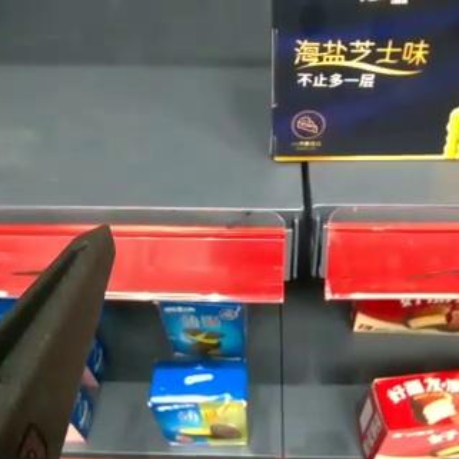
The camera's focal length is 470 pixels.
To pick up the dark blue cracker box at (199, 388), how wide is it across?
about 9.7 cm

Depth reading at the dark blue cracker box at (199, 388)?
about 46.8 cm

